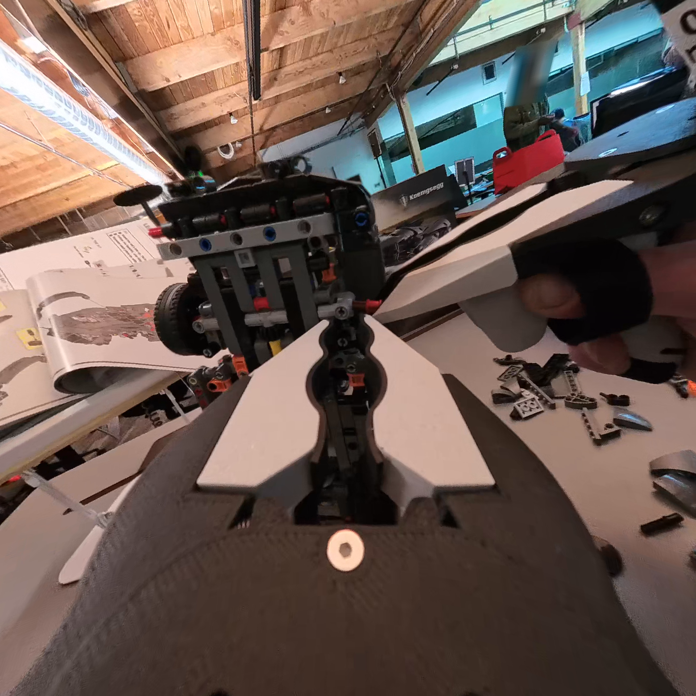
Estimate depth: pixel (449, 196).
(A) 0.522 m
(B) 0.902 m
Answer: (A)
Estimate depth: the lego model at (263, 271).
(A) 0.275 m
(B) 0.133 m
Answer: (B)
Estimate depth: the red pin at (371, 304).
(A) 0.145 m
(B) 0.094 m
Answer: (A)
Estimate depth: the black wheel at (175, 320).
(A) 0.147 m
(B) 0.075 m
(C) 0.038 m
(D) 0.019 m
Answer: (A)
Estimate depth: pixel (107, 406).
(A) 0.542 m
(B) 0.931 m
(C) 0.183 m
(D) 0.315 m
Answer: (D)
